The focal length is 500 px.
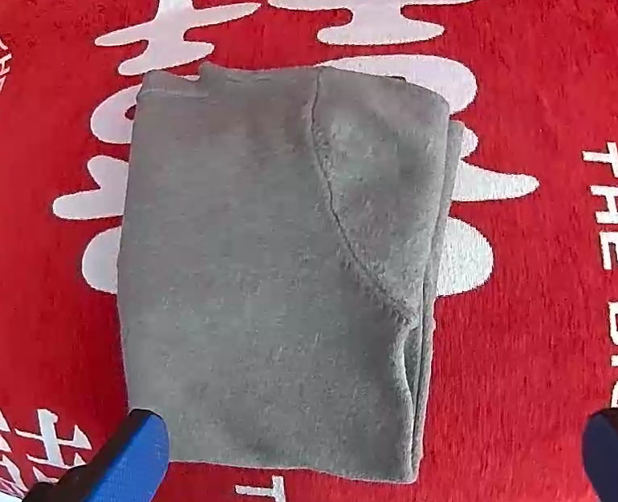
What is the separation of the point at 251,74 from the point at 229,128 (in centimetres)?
5.2

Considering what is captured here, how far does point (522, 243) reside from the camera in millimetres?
326

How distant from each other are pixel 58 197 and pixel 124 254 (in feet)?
0.42

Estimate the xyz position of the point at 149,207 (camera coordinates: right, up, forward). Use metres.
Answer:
(-0.114, 0.031, 0.336)

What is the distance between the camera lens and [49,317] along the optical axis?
0.38m

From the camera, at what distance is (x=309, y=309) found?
0.30 m

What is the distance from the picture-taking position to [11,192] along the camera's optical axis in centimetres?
41.6

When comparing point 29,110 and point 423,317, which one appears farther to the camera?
point 29,110

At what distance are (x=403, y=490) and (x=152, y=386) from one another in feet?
0.62

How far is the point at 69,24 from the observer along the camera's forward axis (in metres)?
0.45

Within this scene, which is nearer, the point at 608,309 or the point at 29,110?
the point at 608,309

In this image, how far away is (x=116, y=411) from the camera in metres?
0.35

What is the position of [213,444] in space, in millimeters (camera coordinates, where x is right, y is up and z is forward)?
(-67, -129, 308)

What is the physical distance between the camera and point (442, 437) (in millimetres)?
312

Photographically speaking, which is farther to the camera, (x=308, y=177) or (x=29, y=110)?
(x=29, y=110)

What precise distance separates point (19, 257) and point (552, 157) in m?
0.46

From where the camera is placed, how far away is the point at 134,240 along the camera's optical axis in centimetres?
33.2

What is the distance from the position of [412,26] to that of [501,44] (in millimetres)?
76

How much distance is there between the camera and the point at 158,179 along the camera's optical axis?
0.34 m

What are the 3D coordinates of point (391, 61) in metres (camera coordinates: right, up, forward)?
(0.062, 0.152, 0.368)

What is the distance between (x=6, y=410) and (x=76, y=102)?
29.2cm
